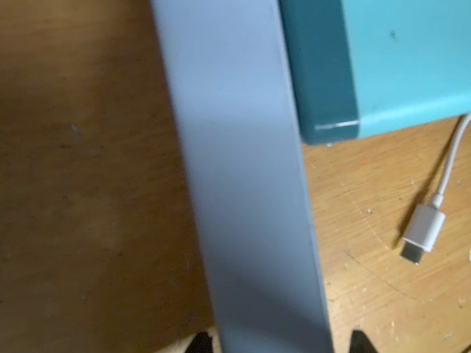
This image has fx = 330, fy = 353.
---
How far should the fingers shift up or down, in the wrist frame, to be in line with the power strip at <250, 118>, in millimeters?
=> 65 up
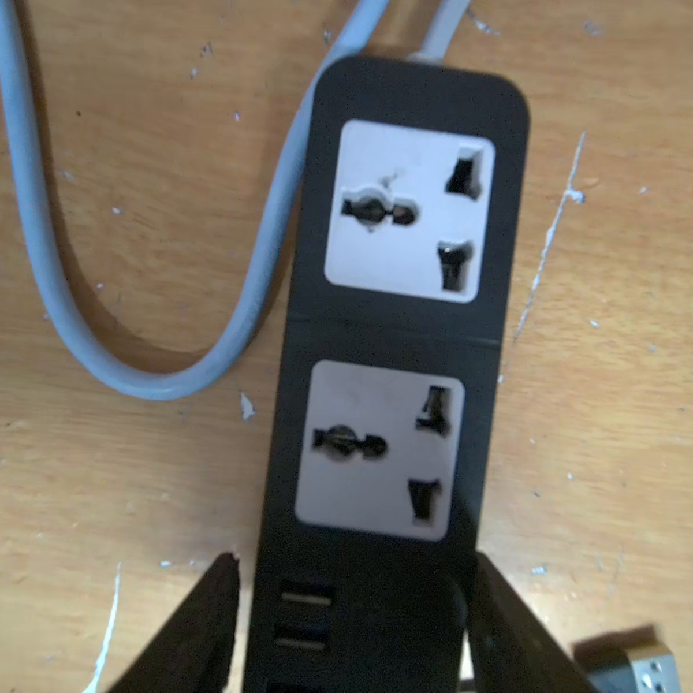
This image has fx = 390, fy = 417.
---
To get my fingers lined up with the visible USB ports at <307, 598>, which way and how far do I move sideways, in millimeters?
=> 8 to the left
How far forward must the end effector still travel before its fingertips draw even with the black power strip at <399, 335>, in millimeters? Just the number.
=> 11
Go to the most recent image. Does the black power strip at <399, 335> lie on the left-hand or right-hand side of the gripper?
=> right
